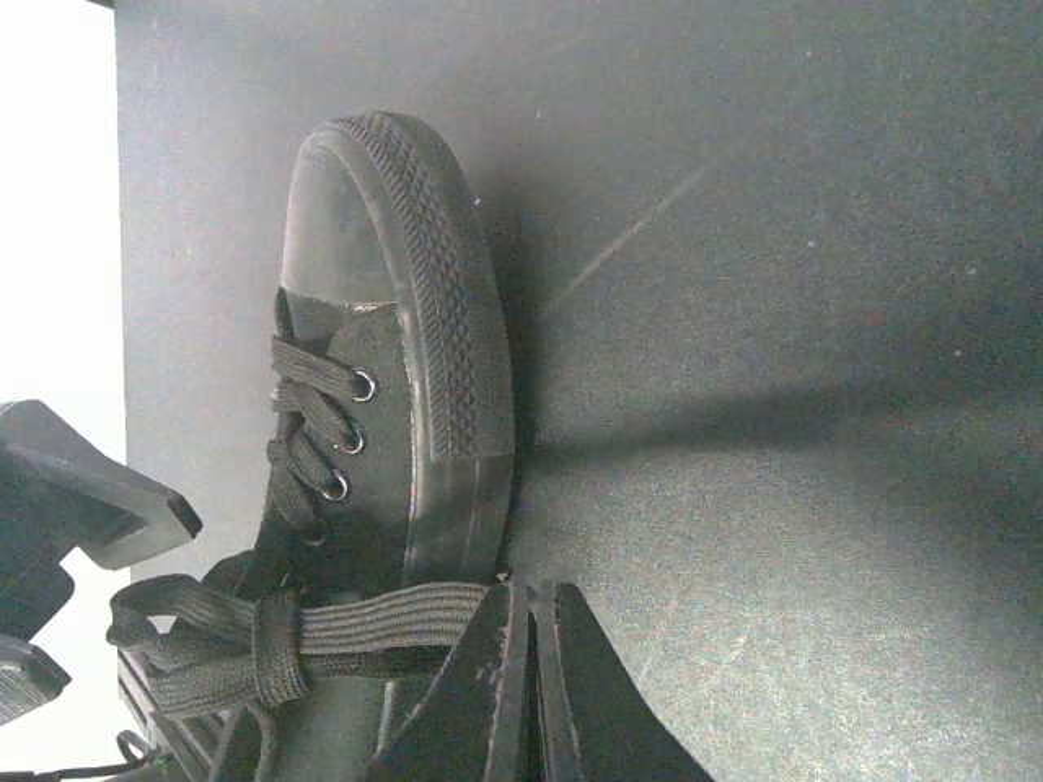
What's the physical length of the knot at (281, 683)? Use a full sentence.

The estimate for the length of the knot at (281, 683) is 28 mm.

In the real world, how wide is the knot at (281, 683)? Use a full sentence.

In reality, the knot at (281, 683) is 11 mm wide.

Camera-to-knot at (281, 683) range? Use a full sentence.

The knot at (281, 683) has a depth from the camera of 165 mm.

